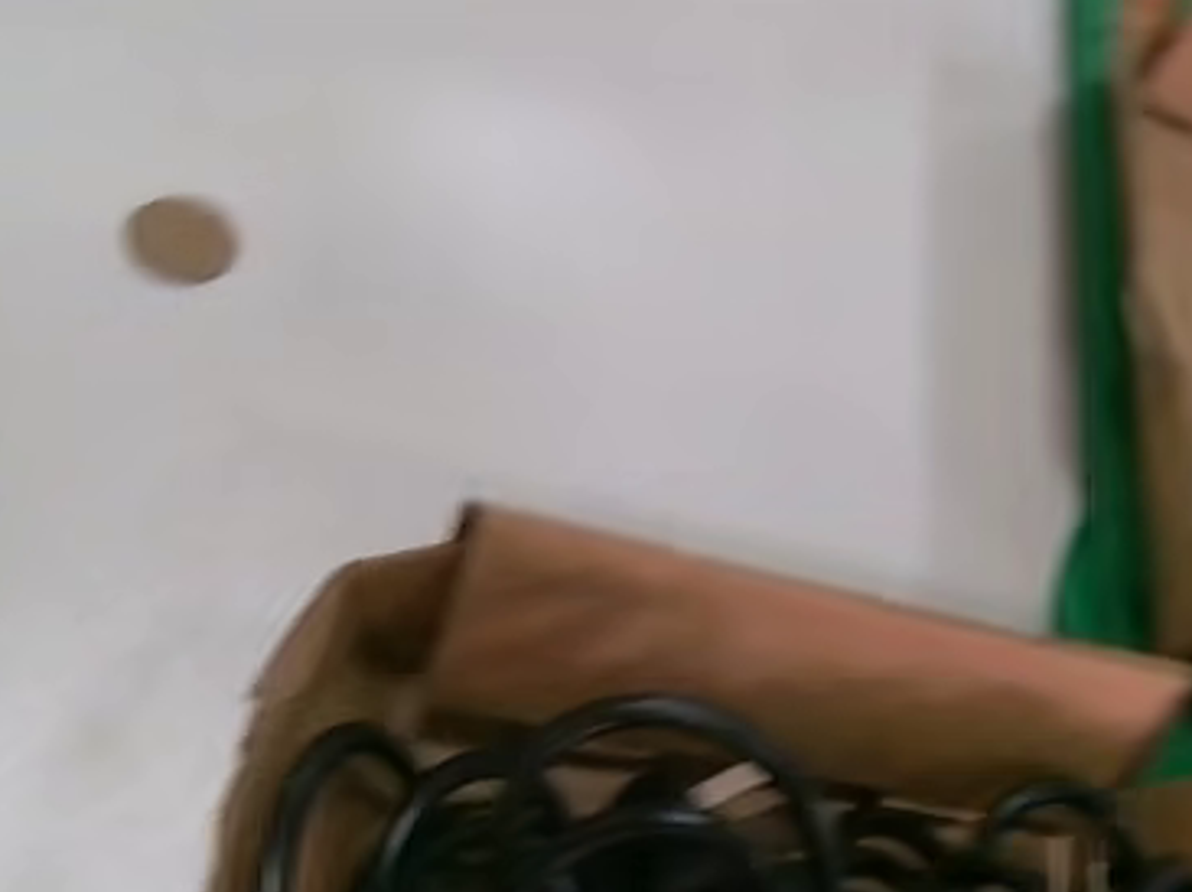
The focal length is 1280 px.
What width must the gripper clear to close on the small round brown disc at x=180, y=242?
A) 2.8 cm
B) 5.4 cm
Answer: A
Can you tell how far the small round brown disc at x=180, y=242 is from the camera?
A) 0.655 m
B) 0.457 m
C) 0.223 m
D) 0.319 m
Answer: D
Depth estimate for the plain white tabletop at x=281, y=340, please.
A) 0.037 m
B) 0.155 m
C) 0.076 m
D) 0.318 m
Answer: D
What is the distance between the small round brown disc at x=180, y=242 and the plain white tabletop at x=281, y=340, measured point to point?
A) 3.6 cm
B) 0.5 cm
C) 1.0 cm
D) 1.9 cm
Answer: A
